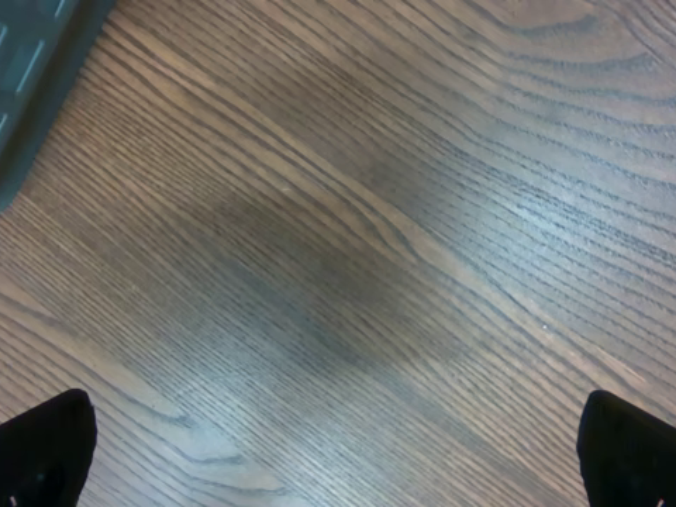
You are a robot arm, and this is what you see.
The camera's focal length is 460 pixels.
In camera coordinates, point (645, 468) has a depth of 0.075 meters.
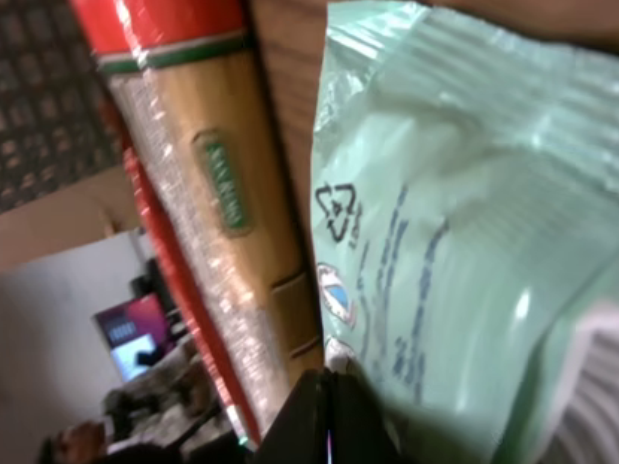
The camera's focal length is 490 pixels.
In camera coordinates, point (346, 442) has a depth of 0.066 meters.
